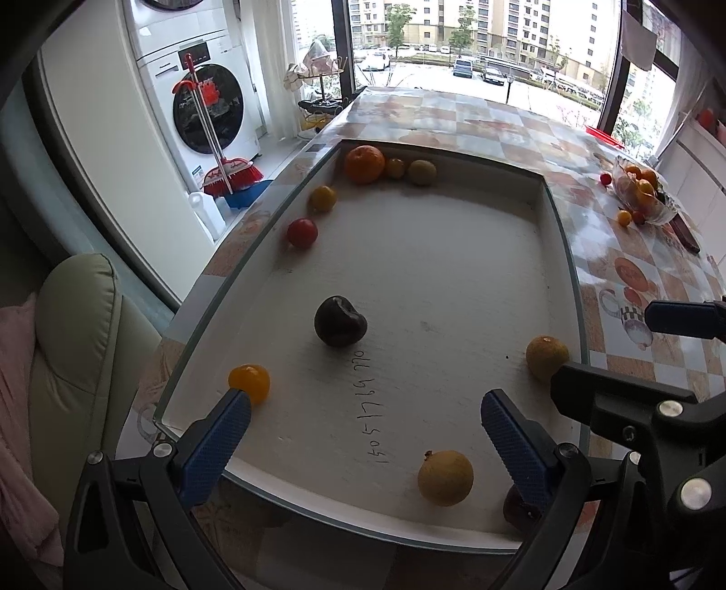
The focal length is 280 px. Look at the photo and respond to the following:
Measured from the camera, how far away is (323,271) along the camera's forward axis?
0.630 feet

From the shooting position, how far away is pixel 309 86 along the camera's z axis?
1.247m

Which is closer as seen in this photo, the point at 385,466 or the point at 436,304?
the point at 385,466

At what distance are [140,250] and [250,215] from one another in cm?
67.8

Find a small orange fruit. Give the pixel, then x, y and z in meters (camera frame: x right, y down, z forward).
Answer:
[249, 383], at (-0.059, 0.037, 0.131)

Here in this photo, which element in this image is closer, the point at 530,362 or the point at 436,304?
the point at 530,362

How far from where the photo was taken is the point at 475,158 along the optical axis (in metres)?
0.223

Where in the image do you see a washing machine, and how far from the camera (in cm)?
(228, 102), 101.7 cm

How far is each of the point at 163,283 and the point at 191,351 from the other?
0.839 m

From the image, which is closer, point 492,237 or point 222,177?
point 492,237

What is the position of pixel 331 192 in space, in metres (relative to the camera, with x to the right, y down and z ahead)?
(-0.029, -0.100, 0.221)

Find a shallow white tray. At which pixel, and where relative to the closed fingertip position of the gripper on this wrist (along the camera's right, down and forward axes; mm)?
(453,254), offset (65, -76, 65)

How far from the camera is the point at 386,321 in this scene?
16.7 cm

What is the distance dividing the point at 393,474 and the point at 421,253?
14.7 centimetres

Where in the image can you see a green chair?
[77, 345]

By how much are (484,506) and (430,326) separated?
0.108 m

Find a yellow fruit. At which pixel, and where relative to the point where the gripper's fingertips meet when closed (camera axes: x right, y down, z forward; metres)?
[445, 477], offset (0.033, 0.034, -0.033)

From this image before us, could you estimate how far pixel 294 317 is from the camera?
0.172 m

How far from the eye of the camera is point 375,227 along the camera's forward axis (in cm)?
21.5

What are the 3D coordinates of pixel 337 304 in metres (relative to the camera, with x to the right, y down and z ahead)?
(-0.015, -0.003, 0.147)

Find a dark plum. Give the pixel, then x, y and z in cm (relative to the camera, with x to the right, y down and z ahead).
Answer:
(340, 322), at (-1.3, 0.6, 14.4)

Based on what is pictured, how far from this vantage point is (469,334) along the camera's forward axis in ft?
0.523

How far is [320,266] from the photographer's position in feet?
0.638
